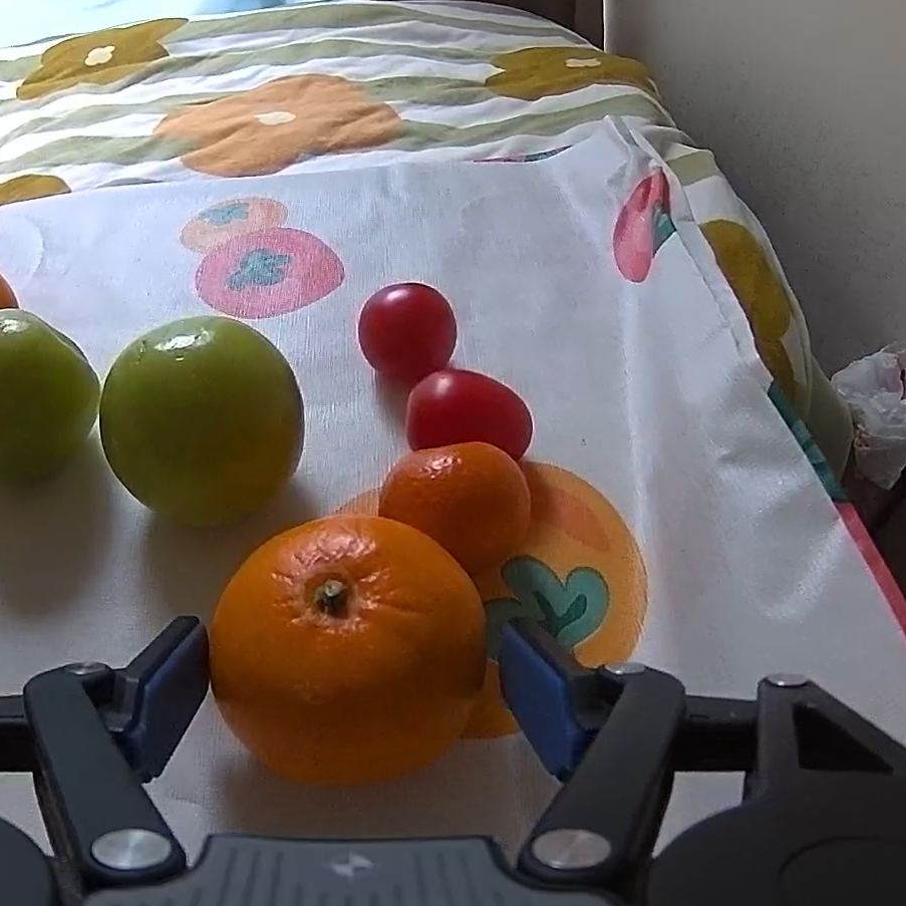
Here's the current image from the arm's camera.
the large orange at x=346, y=633 width	0.047 m
depth reading for the flowered quilt at x=324, y=85	0.857 m
camera-to-large orange at x=346, y=633 distance	0.118 m
